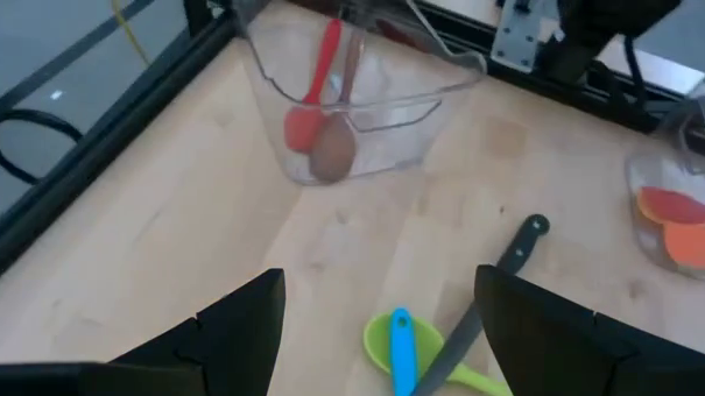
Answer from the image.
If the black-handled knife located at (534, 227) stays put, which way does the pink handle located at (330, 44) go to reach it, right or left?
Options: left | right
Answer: right
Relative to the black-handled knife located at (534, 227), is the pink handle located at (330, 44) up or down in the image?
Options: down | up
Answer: up
